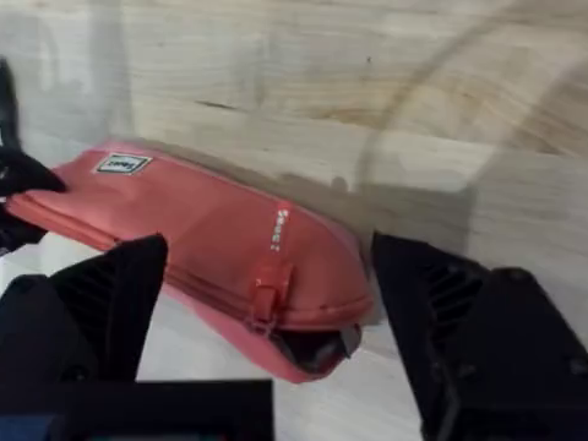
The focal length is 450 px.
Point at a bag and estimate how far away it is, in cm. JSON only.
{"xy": [265, 270], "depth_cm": 21.1}
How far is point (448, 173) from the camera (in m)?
0.234
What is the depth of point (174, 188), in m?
0.261
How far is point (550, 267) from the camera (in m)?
0.222
